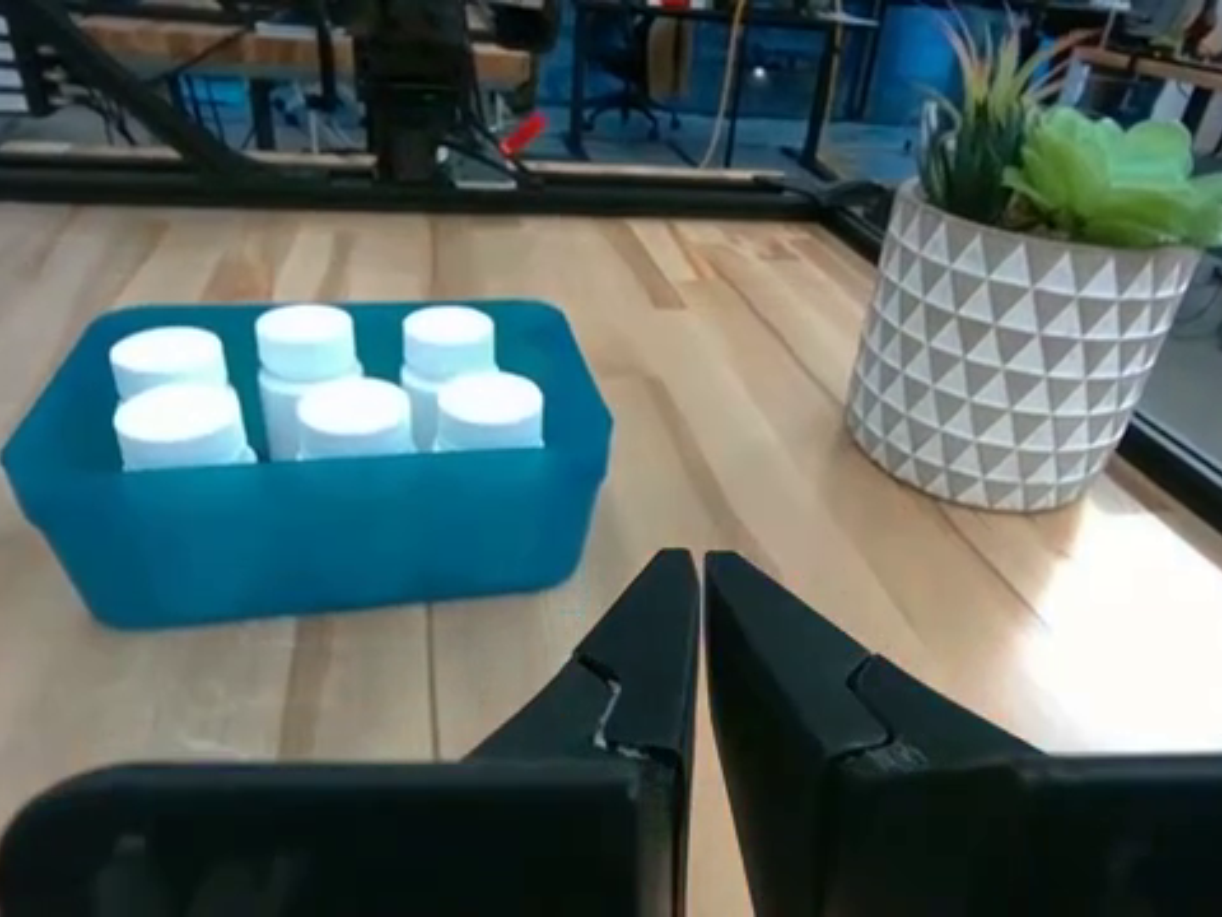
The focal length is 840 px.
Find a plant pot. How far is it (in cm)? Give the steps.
Location: (1017, 327)
Edges: (866, 325), (1138, 391)
Size in the image = √((1138 - 866)² + (391 - 325)²) = 280 px
Actual size ≈ 12.0 cm
Distance from the camera = focal length × actual size / size in the image = 840 × 12.0 / 280 = 36.0 cm
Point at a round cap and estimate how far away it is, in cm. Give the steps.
Location: (304, 332)
Edges: (257, 347), (353, 338)
Size in the image = √((353 - 257)² + (347 - 338)²) = 96 px
Actual size ≈ 3.5 cm
Distance from the camera = focal length × actual size / size in the image = 840 × 3.5 / 96 = 30.6 cm
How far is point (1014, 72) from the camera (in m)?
0.38
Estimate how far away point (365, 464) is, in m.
0.26
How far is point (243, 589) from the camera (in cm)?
27.9
